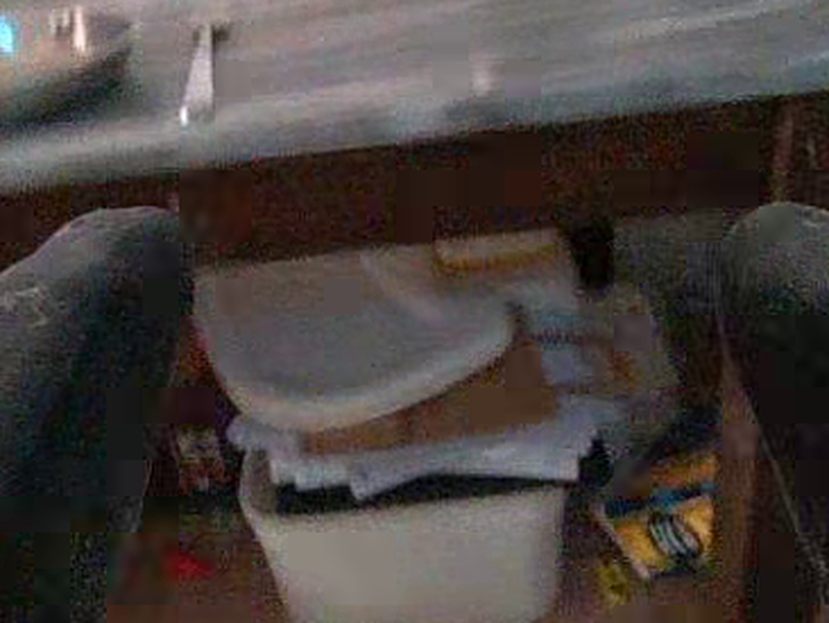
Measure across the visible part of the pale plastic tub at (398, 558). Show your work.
Physical size ~ 30.5 cm
Edge pixels: (261, 543), (558, 576)
Size in the image = sqrt((558 - 261)**2 + (576 - 543)**2) = 299 px
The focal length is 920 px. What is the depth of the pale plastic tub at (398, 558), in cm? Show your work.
Depth = focal length * physical size / size in the image = 920 * 30.5 / 299 = 93.8 cm
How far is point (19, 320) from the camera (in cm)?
7.1
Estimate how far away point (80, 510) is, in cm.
6.9
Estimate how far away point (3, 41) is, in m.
0.530
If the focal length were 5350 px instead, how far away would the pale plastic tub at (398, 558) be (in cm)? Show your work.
Depth = focal length * physical size / size in the image = 5350 * 30.5 / 299 = 545.7 cm
